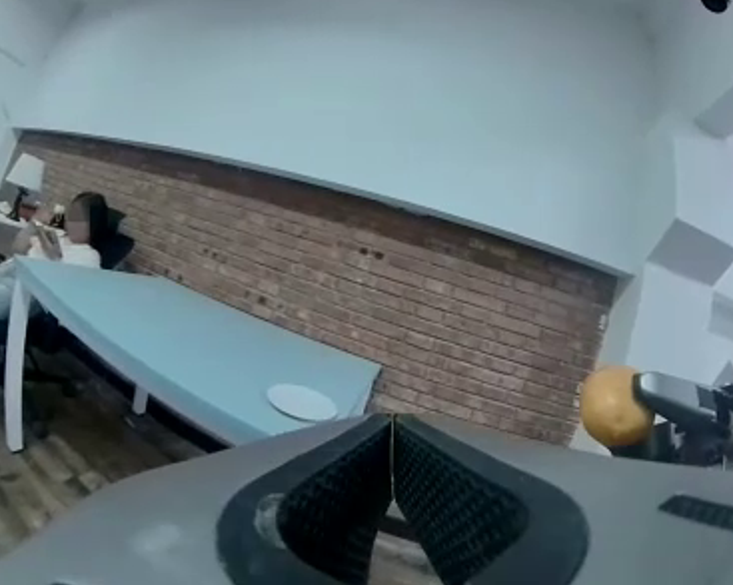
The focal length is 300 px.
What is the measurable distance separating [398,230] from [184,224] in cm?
114.8

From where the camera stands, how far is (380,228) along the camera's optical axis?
4.340 ft

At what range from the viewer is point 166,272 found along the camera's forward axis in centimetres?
148.1

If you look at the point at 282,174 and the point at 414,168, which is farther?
the point at 282,174

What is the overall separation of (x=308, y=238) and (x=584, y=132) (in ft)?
4.52

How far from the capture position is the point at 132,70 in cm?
152.2

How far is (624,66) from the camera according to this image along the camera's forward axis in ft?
3.36

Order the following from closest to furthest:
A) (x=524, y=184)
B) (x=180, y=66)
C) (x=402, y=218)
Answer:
(x=524, y=184)
(x=402, y=218)
(x=180, y=66)

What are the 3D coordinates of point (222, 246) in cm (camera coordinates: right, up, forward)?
(-72.6, 22.3, 143.8)

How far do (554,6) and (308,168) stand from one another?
1706mm

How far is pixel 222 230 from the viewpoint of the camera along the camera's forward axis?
4.742ft

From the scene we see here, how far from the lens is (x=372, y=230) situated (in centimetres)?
132.8

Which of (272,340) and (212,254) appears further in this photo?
(212,254)

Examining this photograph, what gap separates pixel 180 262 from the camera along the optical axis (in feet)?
4.83

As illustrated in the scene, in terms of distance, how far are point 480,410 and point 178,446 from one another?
1455 millimetres

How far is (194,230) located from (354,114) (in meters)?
1.01

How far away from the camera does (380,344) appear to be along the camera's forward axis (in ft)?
4.23

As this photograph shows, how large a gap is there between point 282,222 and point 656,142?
178.8 cm

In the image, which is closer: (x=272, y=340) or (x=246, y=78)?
(x=272, y=340)

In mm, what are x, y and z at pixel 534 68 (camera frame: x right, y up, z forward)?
(806, 1080, 1107)

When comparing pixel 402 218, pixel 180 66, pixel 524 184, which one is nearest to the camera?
pixel 524 184

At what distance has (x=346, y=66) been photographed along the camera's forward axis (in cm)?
125.4

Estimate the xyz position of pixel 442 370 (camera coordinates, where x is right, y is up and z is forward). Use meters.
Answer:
(0.318, -0.334, 1.241)
